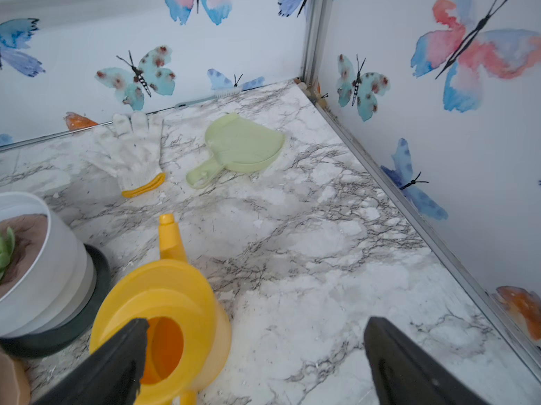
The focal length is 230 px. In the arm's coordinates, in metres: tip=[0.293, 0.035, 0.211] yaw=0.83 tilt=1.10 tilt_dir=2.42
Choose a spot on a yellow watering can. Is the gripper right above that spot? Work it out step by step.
Yellow watering can: at (165, 300)
Going straight down, the gripper lands at: (261, 367)
Gap right in the image ≈ -0.074 m
Gap up in the image ≈ 0.033 m
Image right, in the arm's axes = (cos(yaw), sin(yaw)) = (cos(0.83), sin(0.83)) = (0.675, 0.738)
Image up, in the arm's axes = (-sin(yaw), cos(yaw)) = (-0.738, 0.675)
Move = gap right · image right + gap up · image up = -0.074 · (0.675, 0.738) + 0.033 · (-0.738, 0.675) = (-0.074, -0.032) m
New position = tip + move = (0.293, 0.035) + (-0.074, -0.032) = (0.219, 0.003) m
Distance to move = √((-0.074)² + (-0.032)²) = 0.081 m
Lined up (within 0.02 m)? 0.081 ≥ 0.02, so no
